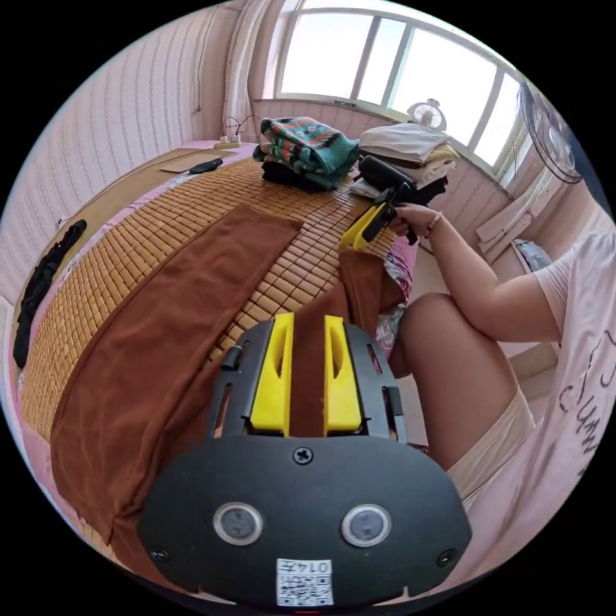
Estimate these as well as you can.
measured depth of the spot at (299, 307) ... 305 mm
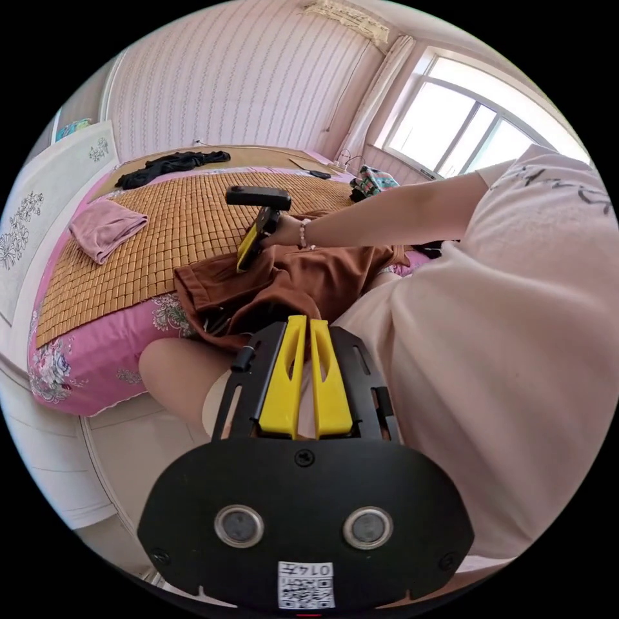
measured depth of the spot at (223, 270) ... 397 mm
